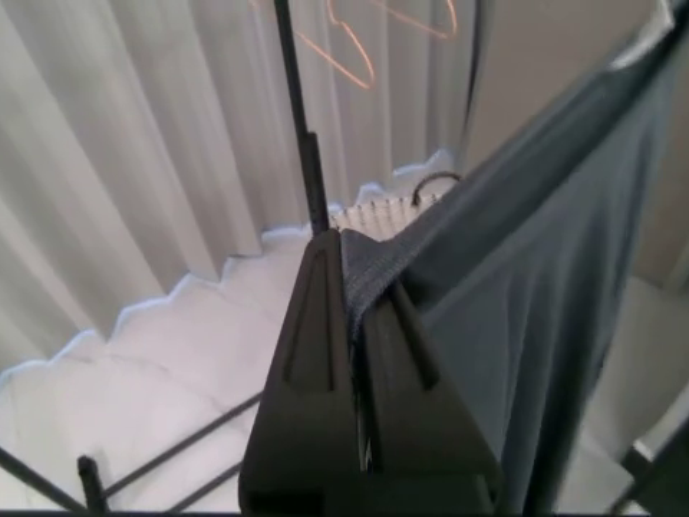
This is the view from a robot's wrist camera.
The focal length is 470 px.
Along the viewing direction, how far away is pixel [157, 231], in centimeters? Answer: 146.1 cm
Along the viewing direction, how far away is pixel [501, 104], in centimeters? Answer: 163.6 cm
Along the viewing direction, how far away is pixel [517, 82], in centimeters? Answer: 155.6 cm
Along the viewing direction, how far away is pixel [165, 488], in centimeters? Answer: 111.4 cm
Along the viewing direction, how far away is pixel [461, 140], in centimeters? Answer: 188.1 cm
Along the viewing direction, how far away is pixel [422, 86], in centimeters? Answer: 180.0 cm
